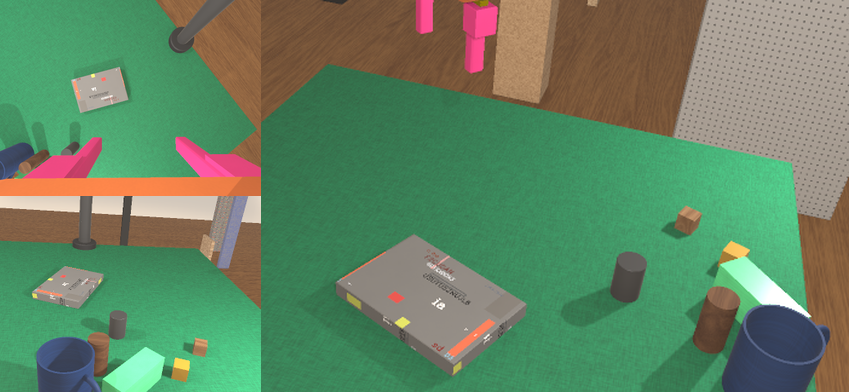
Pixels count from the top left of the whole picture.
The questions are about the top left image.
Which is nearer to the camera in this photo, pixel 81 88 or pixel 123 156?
pixel 81 88

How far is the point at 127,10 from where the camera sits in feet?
1.225

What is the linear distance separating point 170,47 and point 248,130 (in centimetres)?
45.8

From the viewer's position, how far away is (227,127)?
39.1cm

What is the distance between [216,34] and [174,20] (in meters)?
0.548

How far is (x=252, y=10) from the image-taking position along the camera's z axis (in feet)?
3.943

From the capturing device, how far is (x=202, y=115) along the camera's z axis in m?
0.388

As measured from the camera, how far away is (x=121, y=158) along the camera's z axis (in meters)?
0.383

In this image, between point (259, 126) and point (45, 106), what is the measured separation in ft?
7.057

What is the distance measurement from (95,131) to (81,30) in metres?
0.386

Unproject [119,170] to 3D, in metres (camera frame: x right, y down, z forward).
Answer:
(-0.045, 0.282, 0.383)

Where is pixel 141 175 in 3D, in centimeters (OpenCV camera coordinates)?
(4.3, 30.6, 38.6)

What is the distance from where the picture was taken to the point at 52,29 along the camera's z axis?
0.368 metres

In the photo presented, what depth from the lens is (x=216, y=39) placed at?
1.197 m

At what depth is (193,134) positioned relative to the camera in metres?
0.388

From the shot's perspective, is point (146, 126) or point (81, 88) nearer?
point (81, 88)

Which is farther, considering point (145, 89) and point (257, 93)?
point (257, 93)
